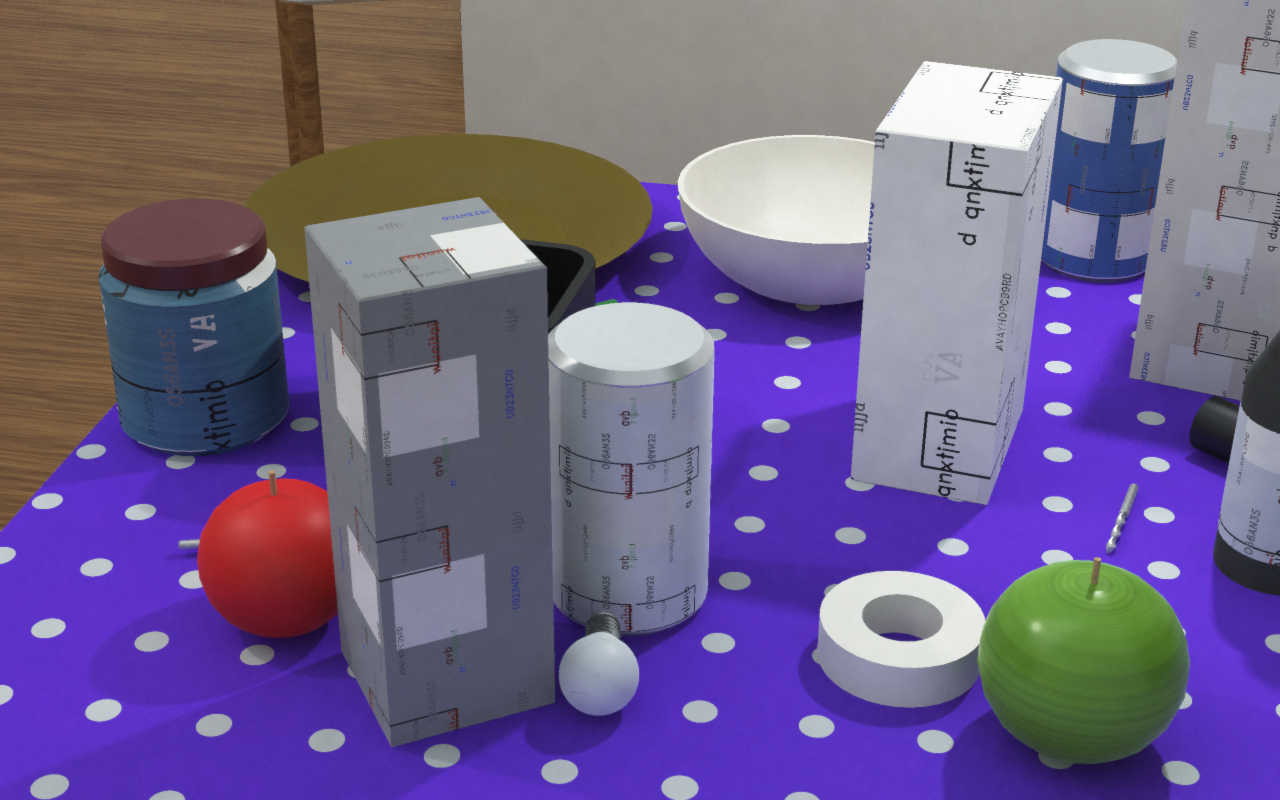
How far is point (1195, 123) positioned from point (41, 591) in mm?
562

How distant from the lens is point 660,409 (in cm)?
71.3

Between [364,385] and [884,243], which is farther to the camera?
[884,243]

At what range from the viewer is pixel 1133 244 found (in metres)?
1.047

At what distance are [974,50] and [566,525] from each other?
81.3cm

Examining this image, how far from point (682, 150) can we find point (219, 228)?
0.708 meters

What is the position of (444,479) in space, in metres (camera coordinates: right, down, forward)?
(-0.068, 0.028, 0.659)

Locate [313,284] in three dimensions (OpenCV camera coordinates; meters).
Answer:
(-0.116, -0.041, 0.670)

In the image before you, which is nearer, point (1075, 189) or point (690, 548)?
point (690, 548)

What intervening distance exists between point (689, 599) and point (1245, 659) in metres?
0.223

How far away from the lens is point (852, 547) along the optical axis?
824mm

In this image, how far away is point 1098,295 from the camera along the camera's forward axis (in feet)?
3.429

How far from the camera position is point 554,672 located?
2.364 feet

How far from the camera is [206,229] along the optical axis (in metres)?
0.868

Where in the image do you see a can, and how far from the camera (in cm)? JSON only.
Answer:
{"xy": [1107, 158], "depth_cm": 102.0}

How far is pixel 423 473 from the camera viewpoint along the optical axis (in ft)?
2.148

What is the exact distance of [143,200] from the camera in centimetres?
271.1

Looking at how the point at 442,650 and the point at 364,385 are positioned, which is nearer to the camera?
the point at 364,385
